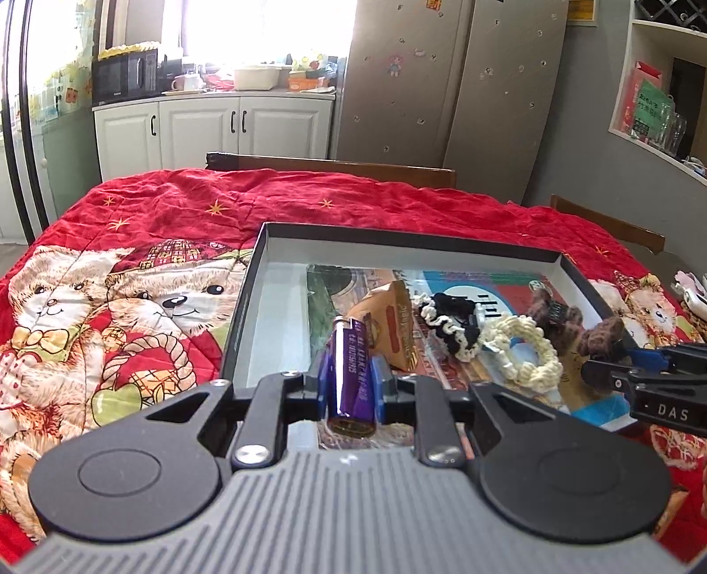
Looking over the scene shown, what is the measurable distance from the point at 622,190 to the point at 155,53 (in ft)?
7.01

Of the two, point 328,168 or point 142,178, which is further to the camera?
point 328,168

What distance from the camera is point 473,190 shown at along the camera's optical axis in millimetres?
1340

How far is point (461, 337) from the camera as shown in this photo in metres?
0.20

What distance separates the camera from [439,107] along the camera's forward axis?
1129 mm

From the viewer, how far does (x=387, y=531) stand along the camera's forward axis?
40 millimetres

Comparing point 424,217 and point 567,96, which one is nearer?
point 424,217

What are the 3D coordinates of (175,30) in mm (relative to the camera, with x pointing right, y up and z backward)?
(-1058, 1512, -1335)

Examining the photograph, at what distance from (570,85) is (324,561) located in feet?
5.47

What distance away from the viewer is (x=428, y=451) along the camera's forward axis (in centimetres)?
6.0

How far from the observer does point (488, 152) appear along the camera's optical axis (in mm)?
1244

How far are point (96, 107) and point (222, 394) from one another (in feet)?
6.59

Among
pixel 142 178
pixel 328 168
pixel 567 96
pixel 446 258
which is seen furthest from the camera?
pixel 567 96

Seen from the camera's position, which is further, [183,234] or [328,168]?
[328,168]

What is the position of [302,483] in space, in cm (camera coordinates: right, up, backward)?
(-0.9, -3.7, -5.1)

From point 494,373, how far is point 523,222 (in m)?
0.34

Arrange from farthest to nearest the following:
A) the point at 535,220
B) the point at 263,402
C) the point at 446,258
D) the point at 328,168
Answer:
the point at 328,168, the point at 535,220, the point at 446,258, the point at 263,402

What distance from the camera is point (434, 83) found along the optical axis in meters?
1.07

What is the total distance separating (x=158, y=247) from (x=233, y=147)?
141.6 cm

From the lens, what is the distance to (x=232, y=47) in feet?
4.95

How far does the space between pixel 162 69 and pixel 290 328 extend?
70.23 inches

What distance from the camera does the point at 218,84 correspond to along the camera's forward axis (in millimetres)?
1405

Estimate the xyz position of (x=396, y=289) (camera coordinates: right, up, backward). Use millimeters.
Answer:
(28, -5, -202)
